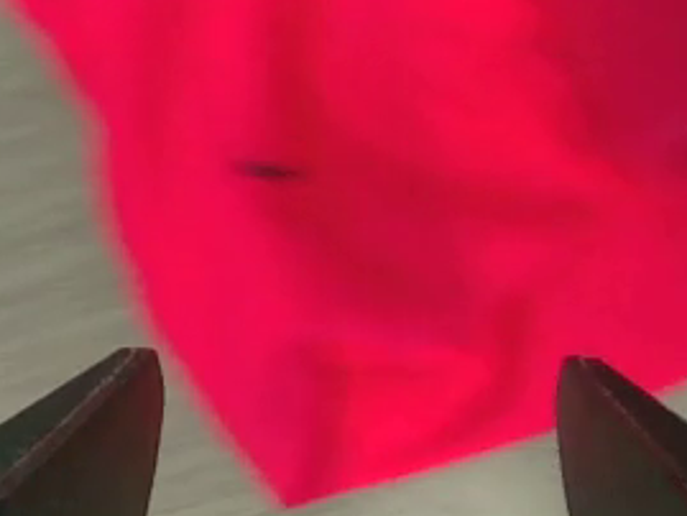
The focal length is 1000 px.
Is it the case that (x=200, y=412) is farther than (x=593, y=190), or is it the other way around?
(x=200, y=412)

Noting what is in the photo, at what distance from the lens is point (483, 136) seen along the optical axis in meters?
0.30

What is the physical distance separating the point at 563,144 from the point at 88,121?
0.16 m

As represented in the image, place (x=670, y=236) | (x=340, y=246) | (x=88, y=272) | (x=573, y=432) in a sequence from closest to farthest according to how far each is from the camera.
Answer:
(x=573, y=432) → (x=670, y=236) → (x=340, y=246) → (x=88, y=272)

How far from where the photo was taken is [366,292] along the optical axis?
318mm

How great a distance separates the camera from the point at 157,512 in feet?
1.12

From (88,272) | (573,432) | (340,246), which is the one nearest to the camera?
(573,432)

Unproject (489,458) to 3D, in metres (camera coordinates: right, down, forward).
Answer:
(0.046, 0.064, 0.316)

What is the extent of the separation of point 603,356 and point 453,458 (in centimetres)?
5.7

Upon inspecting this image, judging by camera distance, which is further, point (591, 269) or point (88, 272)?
point (88, 272)

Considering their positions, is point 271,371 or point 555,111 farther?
point 271,371

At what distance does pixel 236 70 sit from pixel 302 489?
0.443 feet

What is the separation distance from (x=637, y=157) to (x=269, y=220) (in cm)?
11.5

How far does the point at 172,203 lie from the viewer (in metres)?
0.33

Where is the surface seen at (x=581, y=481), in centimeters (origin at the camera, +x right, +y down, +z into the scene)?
(3.2, 3.1, 13.6)

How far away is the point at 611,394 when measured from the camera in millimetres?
125

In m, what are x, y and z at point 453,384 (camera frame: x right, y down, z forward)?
(0.034, 0.039, 0.311)

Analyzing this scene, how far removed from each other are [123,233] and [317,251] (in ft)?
0.22

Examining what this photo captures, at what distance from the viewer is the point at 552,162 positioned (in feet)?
0.97

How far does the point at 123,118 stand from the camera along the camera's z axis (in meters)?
0.33

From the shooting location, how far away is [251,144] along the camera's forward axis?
0.32 m

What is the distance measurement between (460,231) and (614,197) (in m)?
0.05

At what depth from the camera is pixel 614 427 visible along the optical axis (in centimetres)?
11.8
